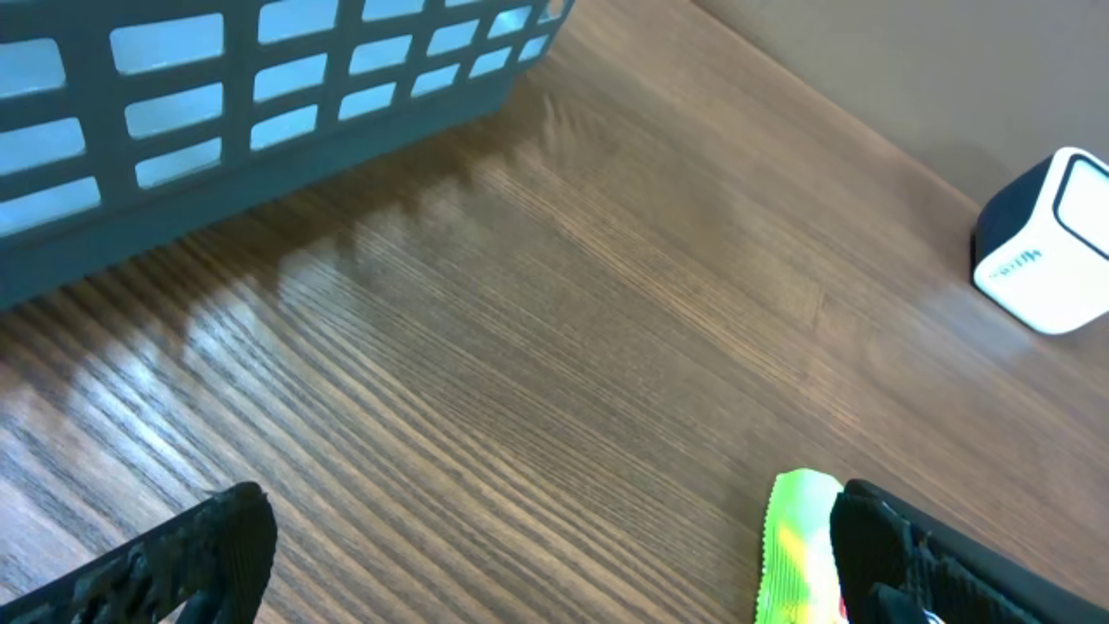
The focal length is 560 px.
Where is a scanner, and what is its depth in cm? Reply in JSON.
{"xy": [1049, 243], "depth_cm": 40.7}
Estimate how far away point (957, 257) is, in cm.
46.6
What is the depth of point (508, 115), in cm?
33.9
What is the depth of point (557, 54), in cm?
39.8
